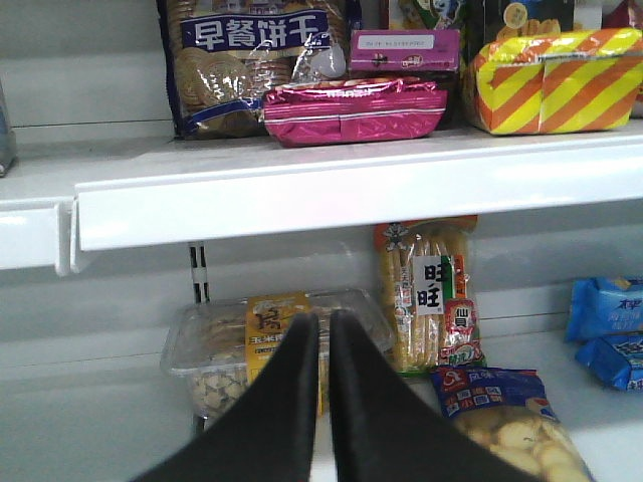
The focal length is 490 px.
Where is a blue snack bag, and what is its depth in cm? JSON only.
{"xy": [606, 303], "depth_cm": 60.7}
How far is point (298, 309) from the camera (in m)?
0.58
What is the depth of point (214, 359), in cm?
49.7
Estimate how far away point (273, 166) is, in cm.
25.2
